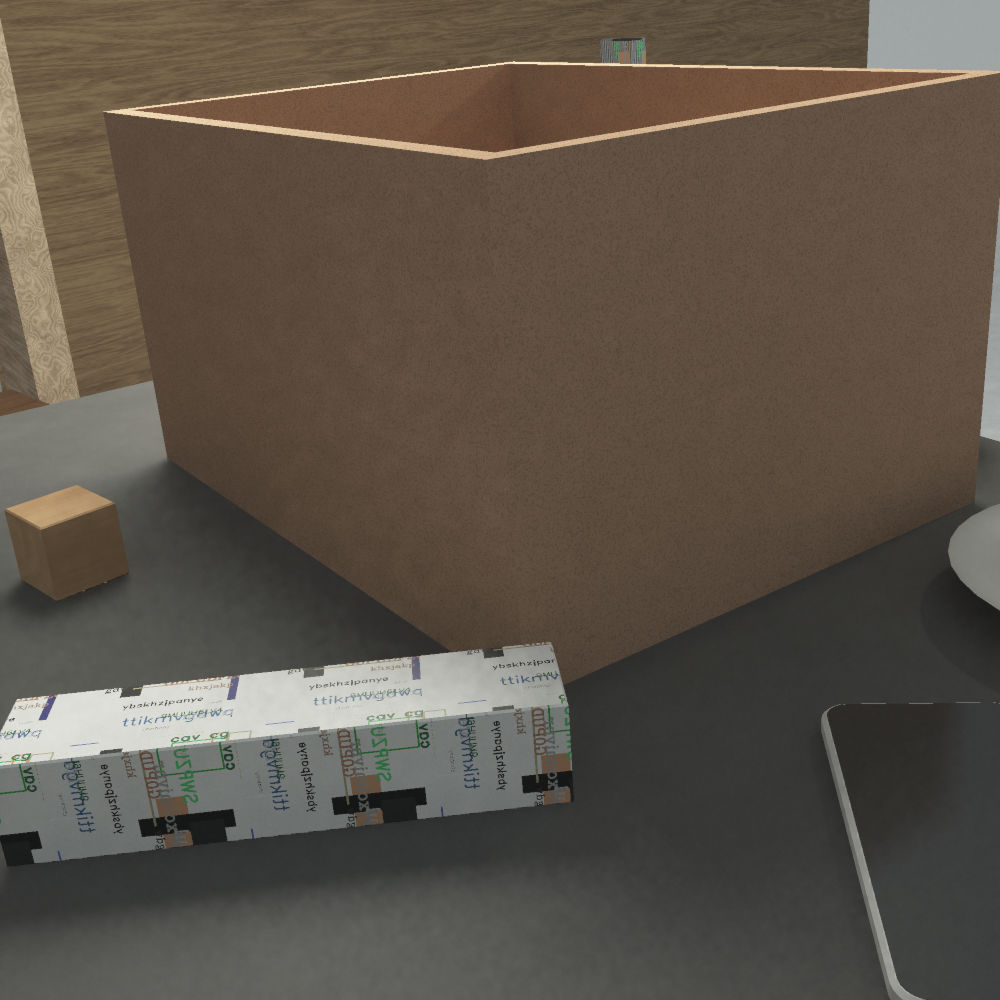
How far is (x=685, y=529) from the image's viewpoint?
549mm

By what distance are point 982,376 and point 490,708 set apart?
35.2 cm

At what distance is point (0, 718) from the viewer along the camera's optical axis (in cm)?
53.9

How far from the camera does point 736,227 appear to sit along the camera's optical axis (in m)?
0.516

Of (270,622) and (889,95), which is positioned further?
(270,622)

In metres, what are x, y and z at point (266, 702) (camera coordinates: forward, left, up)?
(0.456, 0.085, -0.073)

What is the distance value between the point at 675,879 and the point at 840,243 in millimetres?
292

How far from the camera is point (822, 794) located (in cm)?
45.1

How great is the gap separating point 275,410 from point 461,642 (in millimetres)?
179

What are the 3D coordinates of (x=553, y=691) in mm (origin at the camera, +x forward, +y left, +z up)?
(449, -19, -68)

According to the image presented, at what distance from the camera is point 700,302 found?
1.692 ft

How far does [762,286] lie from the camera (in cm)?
53.4

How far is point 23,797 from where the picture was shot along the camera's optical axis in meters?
0.435

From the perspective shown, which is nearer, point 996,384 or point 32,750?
point 32,750

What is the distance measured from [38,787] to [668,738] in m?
0.232

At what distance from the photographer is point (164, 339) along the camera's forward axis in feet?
2.519

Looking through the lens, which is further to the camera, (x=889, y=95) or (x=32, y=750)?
(x=889, y=95)
